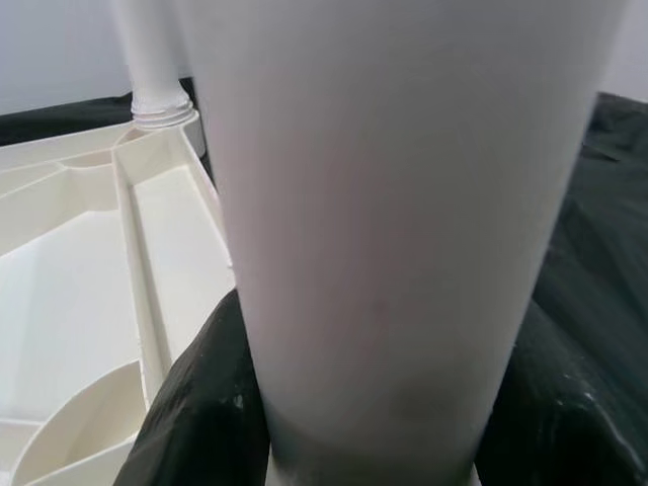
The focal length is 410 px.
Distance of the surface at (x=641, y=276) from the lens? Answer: Depth: 18.2cm.
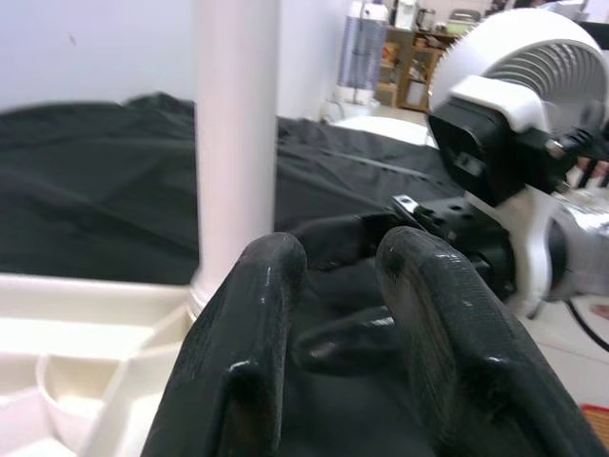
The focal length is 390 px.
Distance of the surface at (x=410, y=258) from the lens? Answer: Depth: 8.0cm.
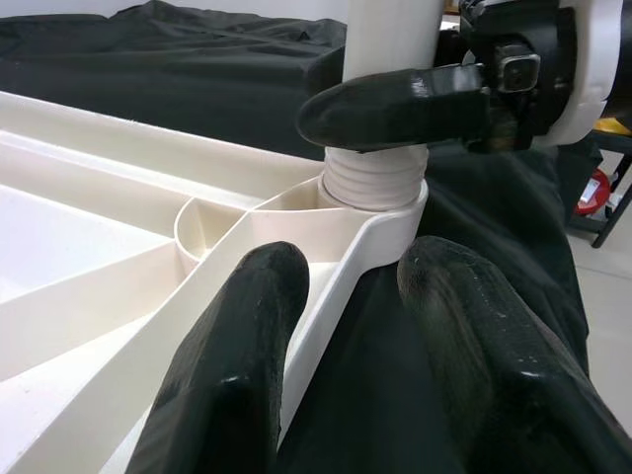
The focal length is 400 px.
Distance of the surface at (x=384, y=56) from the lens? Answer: Depth: 15.0cm.
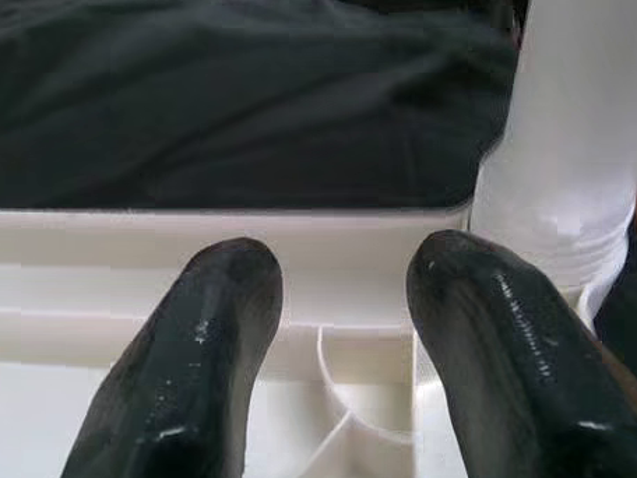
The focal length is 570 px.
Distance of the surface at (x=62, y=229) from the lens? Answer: Depth: 21.7cm.
